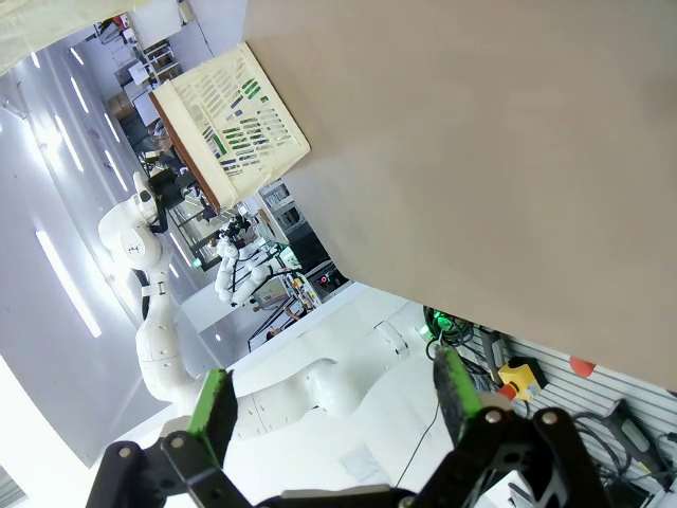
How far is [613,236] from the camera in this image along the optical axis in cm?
22.8

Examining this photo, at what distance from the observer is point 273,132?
25.96 inches

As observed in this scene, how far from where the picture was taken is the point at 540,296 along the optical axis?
0.35 metres

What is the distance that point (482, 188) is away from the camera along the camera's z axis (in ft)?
1.13

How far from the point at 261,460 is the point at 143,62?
20.345 feet

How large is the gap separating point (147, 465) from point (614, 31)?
0.29m

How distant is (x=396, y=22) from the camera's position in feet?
0.97

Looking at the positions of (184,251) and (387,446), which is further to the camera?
(184,251)

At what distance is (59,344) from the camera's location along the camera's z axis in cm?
236.2

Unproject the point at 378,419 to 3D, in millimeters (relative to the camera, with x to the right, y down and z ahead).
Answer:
(241, 961, 2165)

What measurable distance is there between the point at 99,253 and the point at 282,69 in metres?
4.86

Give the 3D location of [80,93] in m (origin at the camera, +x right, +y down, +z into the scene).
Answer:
(-4.579, -2.977, 5.186)

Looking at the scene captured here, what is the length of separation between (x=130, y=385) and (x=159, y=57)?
4.94 metres

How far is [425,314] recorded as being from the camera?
91.6 centimetres

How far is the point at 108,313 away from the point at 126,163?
3.69 m

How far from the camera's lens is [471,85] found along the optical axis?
0.27 meters

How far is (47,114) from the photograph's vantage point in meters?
4.28

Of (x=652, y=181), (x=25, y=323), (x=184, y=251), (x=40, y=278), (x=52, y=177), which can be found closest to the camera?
(x=652, y=181)

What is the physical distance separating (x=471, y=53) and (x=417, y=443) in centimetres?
246.3

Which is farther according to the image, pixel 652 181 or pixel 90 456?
pixel 90 456

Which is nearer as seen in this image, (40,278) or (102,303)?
(40,278)

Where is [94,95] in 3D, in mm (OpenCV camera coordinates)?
(-4406, -2988, 5413)

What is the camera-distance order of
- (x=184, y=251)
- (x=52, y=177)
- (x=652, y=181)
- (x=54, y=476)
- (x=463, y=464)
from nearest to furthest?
(x=463, y=464) < (x=652, y=181) < (x=54, y=476) < (x=52, y=177) < (x=184, y=251)
